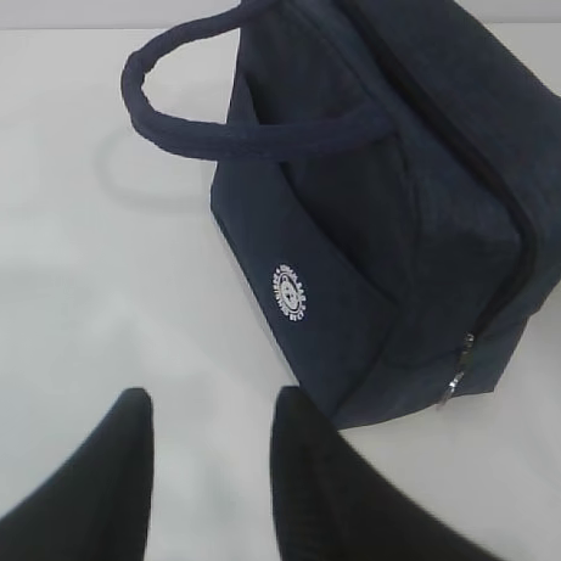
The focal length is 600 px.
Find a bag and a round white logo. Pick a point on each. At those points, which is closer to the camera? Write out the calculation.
Bag: at (402, 185), depth ≈ 25.9 cm
Round white logo: at (289, 291), depth ≈ 35.6 cm
Compare the depths: 25.9 < 35.6
Answer: bag
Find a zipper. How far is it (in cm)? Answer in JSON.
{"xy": [477, 164], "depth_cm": 26.9}
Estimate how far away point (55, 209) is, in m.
0.478
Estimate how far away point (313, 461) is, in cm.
8.8
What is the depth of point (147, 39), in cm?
62.7
